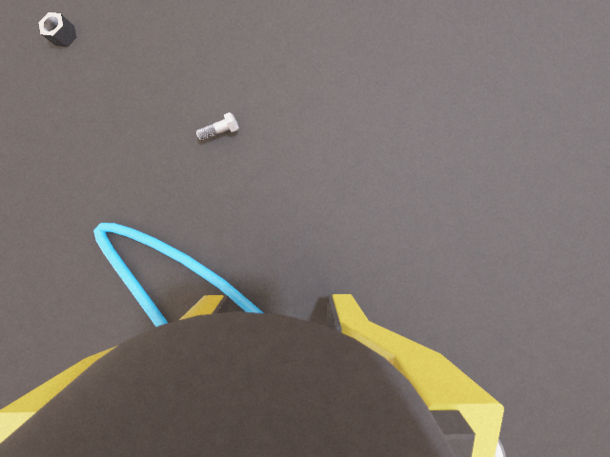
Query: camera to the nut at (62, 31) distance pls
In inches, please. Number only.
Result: 5.9
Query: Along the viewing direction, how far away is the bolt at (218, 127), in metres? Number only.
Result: 0.131
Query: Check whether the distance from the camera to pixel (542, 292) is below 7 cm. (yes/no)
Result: No.
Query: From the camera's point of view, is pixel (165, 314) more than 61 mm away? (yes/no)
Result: Yes.
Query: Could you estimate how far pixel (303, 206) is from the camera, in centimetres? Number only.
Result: 12.8
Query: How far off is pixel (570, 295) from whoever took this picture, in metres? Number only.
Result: 0.110
